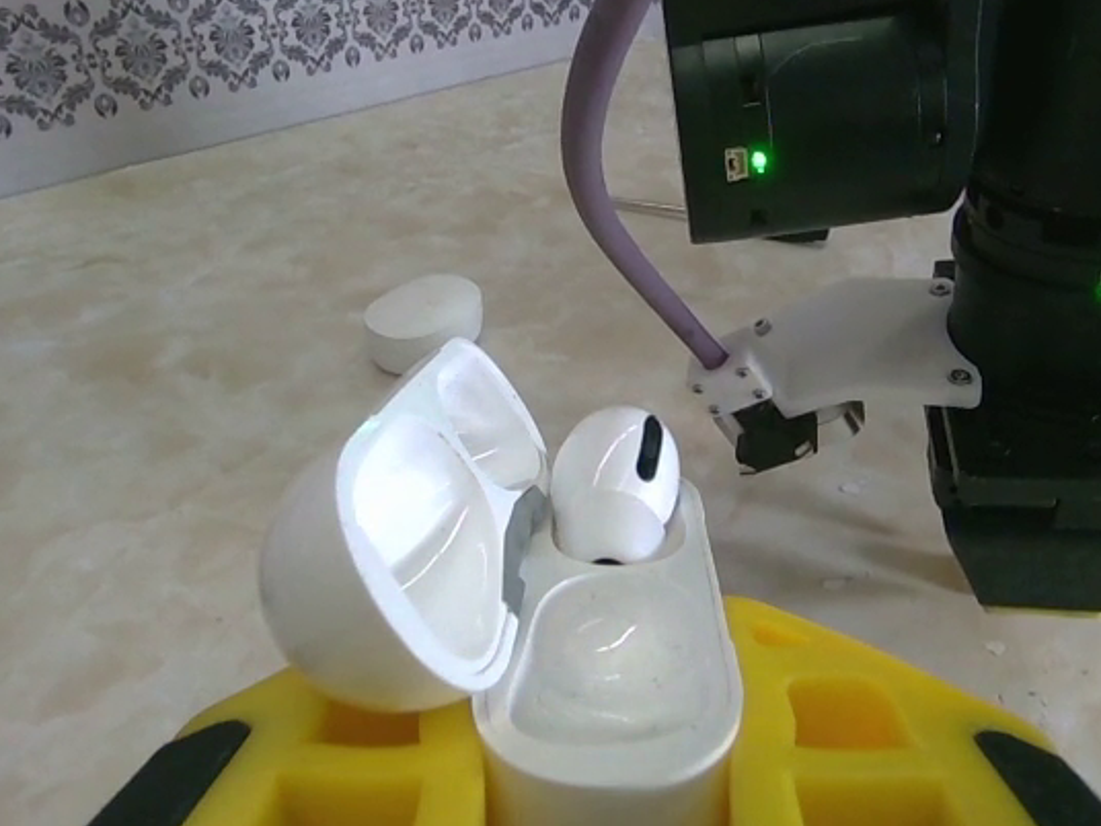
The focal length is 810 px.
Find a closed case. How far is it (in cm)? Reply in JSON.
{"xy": [424, 315], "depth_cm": 36.5}
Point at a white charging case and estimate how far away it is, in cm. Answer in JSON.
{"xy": [613, 679], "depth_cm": 6.6}
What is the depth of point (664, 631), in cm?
7.1
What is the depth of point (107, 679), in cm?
24.2
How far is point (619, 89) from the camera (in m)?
0.713
